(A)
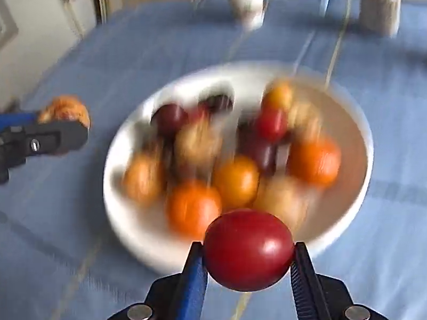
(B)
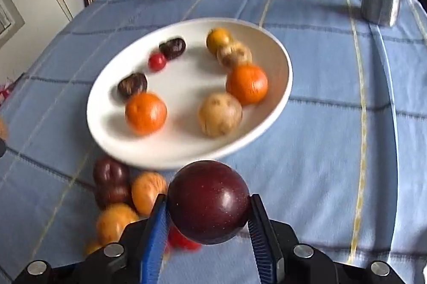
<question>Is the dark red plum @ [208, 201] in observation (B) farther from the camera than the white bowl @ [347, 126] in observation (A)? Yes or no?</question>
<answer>No.</answer>
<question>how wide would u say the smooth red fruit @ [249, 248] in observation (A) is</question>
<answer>0.033 m.</answer>
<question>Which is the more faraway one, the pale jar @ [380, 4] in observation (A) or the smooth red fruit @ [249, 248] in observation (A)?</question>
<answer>The pale jar.</answer>
